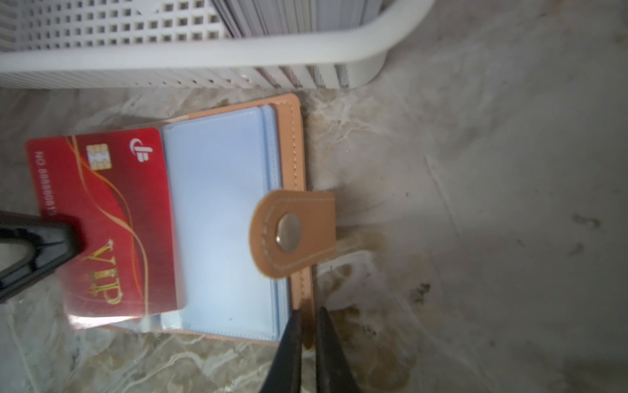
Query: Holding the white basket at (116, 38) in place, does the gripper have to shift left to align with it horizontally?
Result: Yes.
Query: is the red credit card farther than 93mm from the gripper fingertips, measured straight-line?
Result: Yes.
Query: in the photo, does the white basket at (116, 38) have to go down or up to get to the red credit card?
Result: Down.
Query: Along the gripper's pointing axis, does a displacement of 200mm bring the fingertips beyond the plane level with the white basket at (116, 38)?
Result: Yes.
